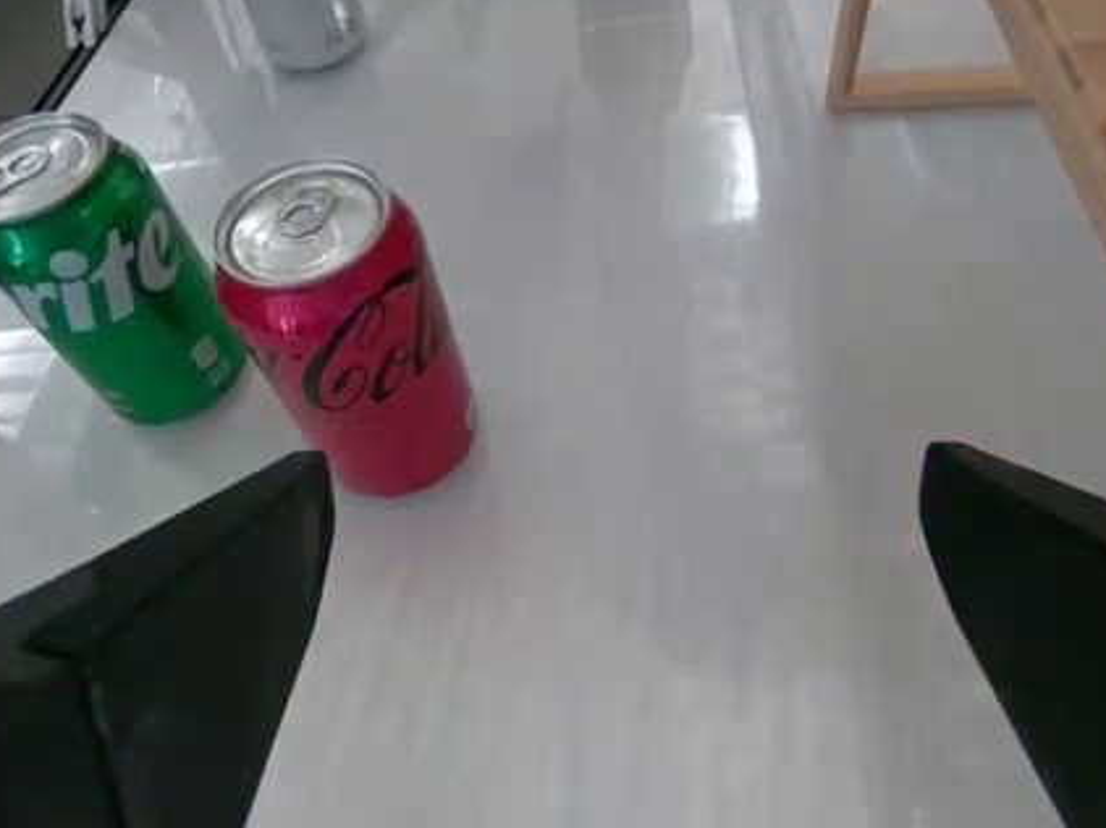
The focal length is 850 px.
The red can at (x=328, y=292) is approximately 60 mm in width.
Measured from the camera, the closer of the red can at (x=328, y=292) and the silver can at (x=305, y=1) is the red can.
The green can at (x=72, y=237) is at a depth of 280 mm.
